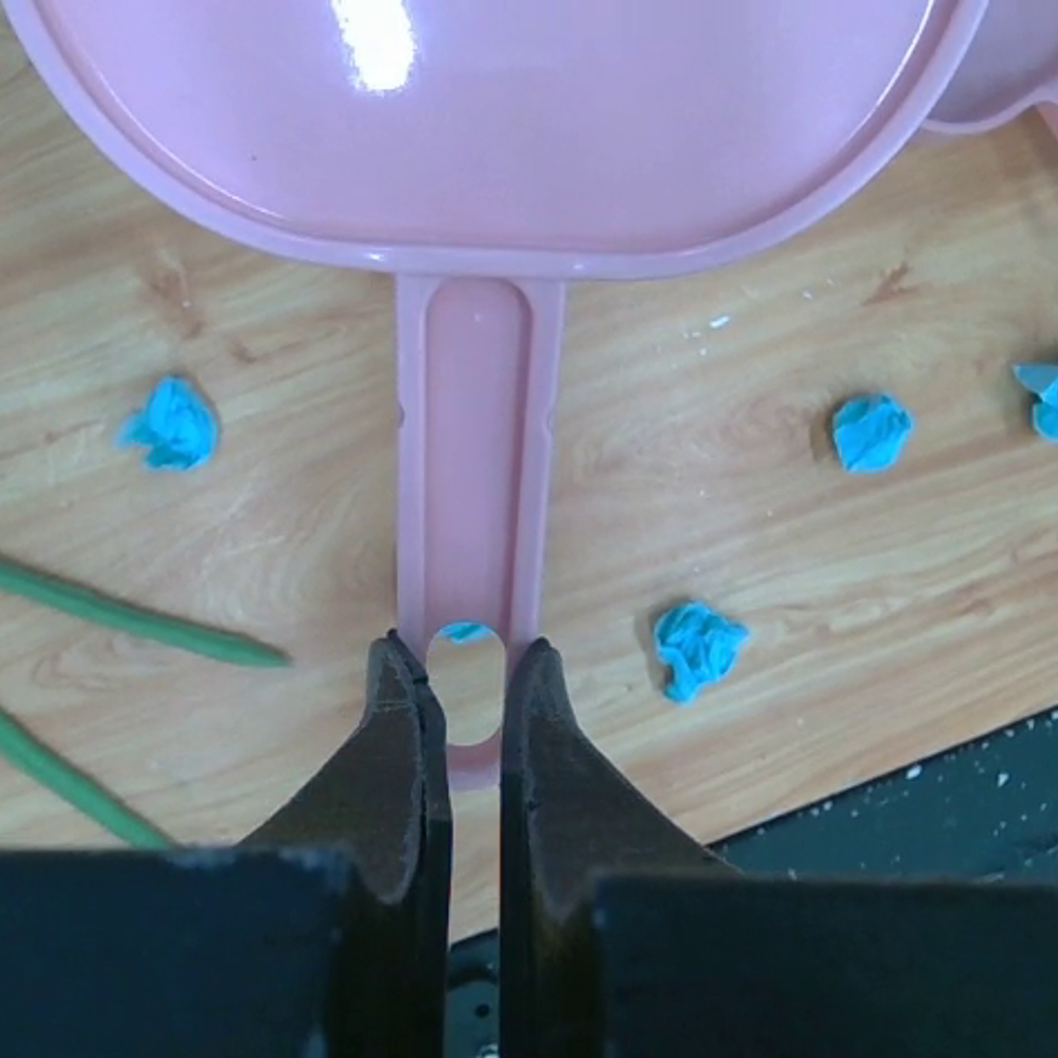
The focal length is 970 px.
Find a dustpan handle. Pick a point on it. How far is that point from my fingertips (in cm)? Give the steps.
Where the fingertips would meet: pixel (479, 658), depth ≈ 14.9 cm
Dustpan handle: pixel (481, 324), depth ≈ 12.3 cm
Ahead = object depth − fingertip depth = 12.3 − 14.9 = -2.6 cm
Right of the fingertips ≈ 0.0 cm
Down from the fingertips ≈ -4.5 cm
Straight-line distance = √(ahead² + right² + down²) = √((-2.6)² + 0.0² + (-4.5)²) = 5.2 cm
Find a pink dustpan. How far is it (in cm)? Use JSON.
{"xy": [494, 146], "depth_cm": 11.2}
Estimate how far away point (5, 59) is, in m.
0.33
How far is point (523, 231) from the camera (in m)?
0.12
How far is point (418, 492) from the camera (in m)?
0.13
